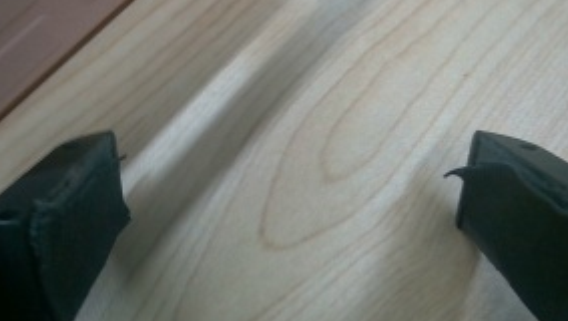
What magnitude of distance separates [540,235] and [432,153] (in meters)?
0.04

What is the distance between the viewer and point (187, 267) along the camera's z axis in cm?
9.9

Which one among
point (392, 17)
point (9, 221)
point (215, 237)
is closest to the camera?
point (9, 221)

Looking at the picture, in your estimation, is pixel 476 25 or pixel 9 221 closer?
pixel 9 221

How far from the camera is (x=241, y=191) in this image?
10.6cm

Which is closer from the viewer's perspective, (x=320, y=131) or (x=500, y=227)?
(x=500, y=227)

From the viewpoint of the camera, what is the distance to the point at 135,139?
109 mm

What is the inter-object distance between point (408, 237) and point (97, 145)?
7.3 centimetres

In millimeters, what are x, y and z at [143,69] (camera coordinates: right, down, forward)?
(-38, -25, 116)

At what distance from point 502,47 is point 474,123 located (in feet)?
0.09

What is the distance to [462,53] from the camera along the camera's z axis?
0.12 meters

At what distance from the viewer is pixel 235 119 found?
11.3cm

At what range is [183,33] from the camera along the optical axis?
120mm

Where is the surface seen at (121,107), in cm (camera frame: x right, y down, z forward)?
(-4.2, -1.4, 11.2)

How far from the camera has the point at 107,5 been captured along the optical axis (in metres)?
0.11

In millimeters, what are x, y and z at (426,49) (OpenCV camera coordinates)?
(39, -31, 124)

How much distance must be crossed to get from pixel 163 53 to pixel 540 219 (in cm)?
9.6

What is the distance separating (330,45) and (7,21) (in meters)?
0.08

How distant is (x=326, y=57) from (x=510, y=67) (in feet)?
0.17

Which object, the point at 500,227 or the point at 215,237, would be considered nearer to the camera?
the point at 500,227

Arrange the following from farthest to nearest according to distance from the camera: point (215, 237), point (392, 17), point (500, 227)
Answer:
point (392, 17) → point (215, 237) → point (500, 227)

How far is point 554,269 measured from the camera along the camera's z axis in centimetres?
6.9

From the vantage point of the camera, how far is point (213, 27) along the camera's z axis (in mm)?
122
